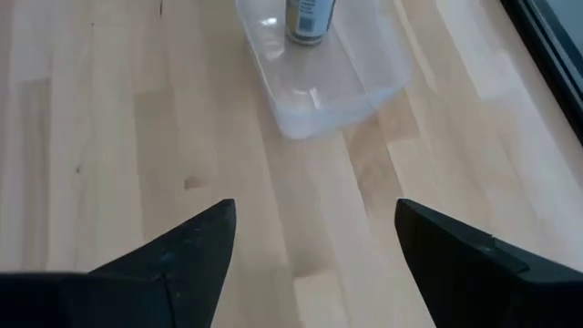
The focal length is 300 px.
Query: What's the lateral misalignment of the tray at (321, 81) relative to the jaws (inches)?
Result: 1.0 in right, more or less.
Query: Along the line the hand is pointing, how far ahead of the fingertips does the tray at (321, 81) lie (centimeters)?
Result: Approx. 29.0 cm.
